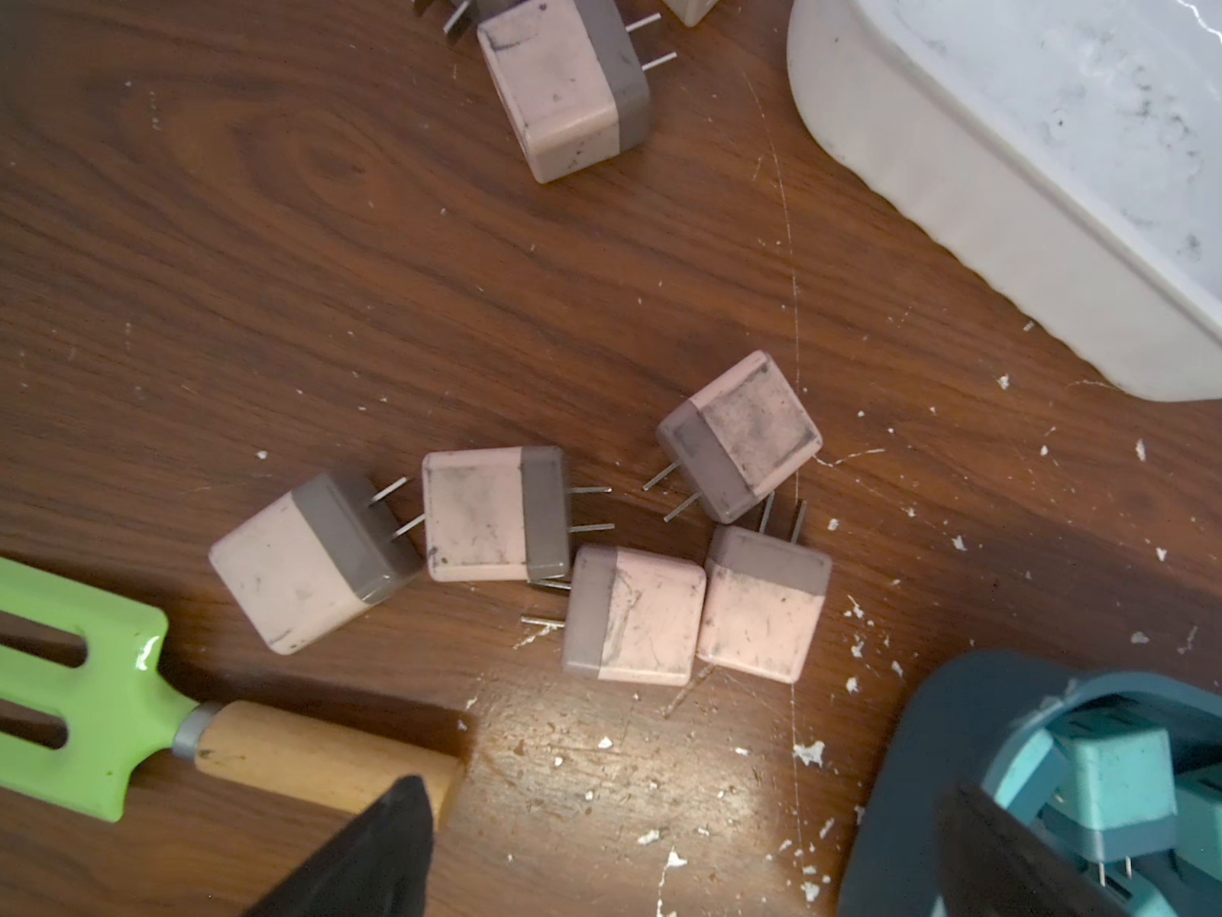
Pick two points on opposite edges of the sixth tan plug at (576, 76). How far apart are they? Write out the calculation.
Real span ≈ 4.5 cm
Edge pixels: (503, 105), (636, 53)
Apparent span = √((636 - 503)² + (105 - 53)²) = 143 px
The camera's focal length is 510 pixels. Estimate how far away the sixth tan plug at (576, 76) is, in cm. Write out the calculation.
Distance from the camera = focal length · real span / apparent span = 510 · 4.5 / 143 = 16.0 cm
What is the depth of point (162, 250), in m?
0.171
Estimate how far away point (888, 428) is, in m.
0.209
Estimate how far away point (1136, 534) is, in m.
0.227
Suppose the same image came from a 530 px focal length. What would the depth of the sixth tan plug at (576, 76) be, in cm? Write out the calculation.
Distance from the camera = focal length · real span / apparent span = 530 · 4.5 / 143 = 16.7 cm
